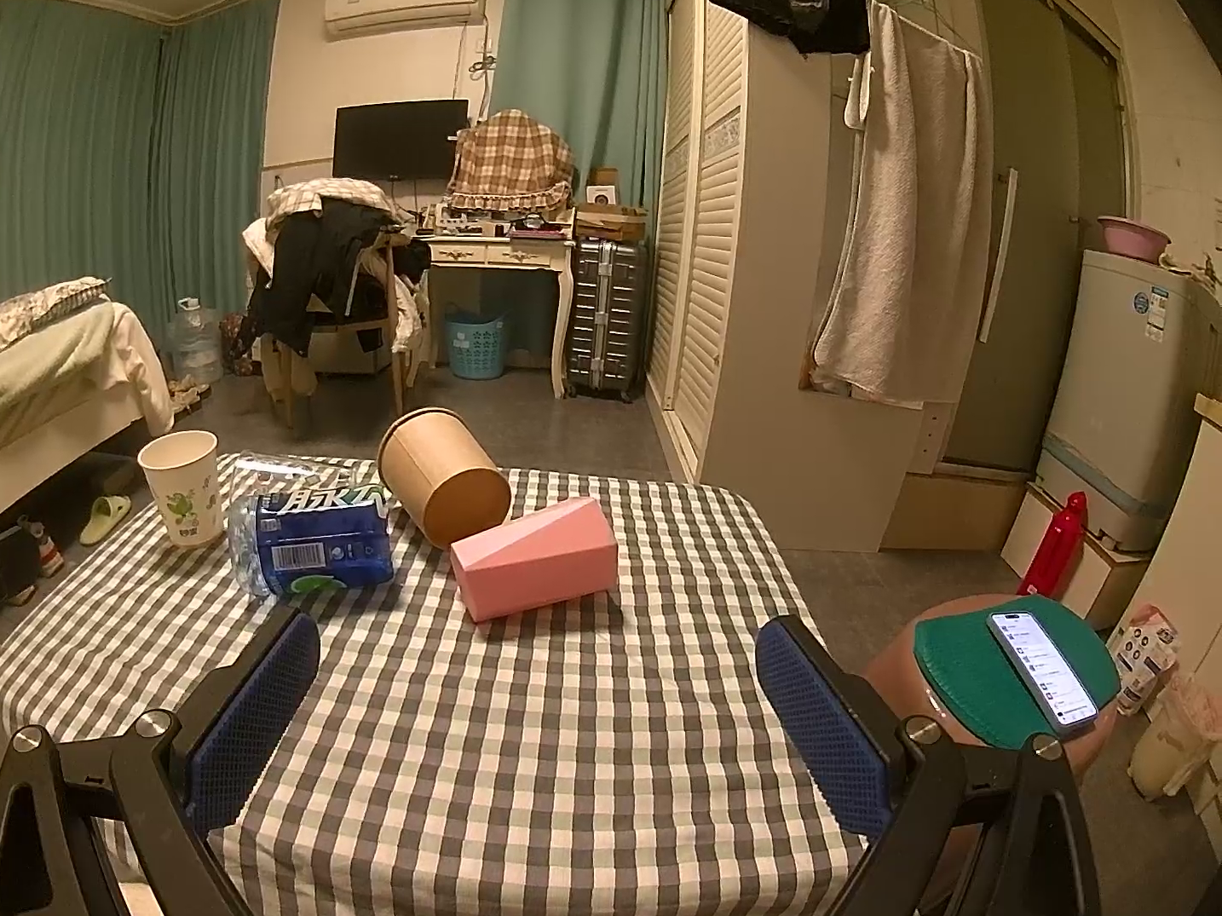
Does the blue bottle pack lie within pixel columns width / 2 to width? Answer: No
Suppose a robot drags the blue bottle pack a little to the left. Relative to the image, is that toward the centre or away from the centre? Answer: Away from the centre
